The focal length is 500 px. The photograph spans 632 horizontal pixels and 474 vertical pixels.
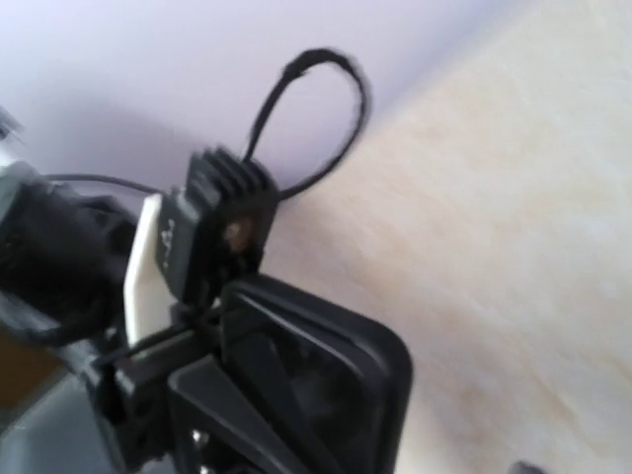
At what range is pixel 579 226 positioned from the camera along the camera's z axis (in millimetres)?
405

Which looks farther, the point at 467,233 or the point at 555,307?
the point at 467,233

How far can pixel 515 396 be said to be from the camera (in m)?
0.349

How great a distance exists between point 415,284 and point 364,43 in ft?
1.185

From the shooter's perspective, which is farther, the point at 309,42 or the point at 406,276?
the point at 309,42

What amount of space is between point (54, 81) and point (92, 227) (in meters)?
0.414

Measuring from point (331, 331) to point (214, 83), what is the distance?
54.0 centimetres

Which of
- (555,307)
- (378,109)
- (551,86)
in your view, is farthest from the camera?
(378,109)

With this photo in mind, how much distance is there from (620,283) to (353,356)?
312mm

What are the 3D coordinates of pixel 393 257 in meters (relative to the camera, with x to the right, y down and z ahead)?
(0.085, 0.021, 0.515)

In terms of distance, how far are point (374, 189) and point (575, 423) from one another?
36.4 centimetres

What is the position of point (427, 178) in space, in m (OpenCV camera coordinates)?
(0.132, -0.067, 0.562)

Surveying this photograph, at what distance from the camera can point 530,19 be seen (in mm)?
635

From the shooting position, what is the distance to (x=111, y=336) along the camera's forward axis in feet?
0.765

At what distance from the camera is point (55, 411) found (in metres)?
0.704

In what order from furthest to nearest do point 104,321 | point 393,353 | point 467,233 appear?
1. point 467,233
2. point 104,321
3. point 393,353

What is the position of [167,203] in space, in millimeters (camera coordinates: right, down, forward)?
(-46, -11, 157)

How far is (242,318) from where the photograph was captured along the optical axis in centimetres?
18.2

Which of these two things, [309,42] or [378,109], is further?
[378,109]

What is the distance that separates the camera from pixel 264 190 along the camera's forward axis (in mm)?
166

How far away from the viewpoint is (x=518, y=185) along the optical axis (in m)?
0.473

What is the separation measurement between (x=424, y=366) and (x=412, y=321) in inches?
1.96

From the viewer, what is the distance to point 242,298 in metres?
0.176
